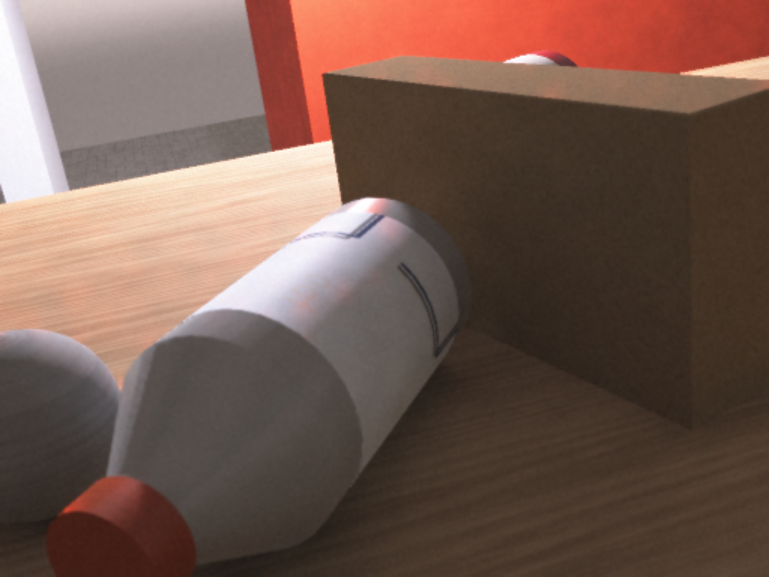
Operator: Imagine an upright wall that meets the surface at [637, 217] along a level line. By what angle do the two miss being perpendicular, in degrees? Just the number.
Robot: 90
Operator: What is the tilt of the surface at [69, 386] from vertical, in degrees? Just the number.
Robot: 33
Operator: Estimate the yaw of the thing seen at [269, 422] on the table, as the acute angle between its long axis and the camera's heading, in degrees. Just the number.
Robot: 26
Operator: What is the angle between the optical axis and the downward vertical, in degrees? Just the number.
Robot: 69
